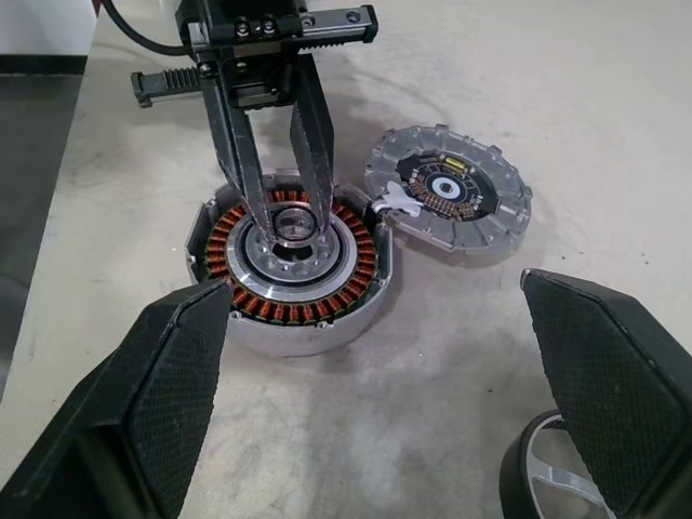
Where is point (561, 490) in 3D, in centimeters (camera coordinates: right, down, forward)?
(8.5, 8.9, 16.2)

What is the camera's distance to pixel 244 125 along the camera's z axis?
0.559 ft

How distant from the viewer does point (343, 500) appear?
0.157 metres

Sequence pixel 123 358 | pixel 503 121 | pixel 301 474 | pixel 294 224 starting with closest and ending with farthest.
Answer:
pixel 123 358 < pixel 301 474 < pixel 294 224 < pixel 503 121

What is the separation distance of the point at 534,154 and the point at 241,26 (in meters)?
0.240

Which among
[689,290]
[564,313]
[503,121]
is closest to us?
[564,313]

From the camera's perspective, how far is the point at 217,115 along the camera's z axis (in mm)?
169

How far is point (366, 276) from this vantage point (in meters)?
0.195

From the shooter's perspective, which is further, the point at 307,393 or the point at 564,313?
the point at 307,393

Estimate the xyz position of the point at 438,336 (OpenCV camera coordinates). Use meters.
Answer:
(0.047, 0.038, 0.206)

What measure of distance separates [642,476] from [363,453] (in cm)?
11.9

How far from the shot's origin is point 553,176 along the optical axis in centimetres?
30.0

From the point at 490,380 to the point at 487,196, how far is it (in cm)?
10.1

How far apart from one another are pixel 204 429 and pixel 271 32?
144 mm

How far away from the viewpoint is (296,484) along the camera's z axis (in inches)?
6.25

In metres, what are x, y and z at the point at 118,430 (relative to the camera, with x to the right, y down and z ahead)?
(-0.029, 0.022, 0.055)

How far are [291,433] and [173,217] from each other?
13.2cm

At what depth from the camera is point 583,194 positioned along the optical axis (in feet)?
0.956

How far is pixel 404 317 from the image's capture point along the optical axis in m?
0.210

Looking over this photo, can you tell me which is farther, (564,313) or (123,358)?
(564,313)

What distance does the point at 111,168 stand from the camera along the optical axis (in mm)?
250

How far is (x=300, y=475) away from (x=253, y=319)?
0.205ft

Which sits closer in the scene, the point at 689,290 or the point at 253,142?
the point at 253,142
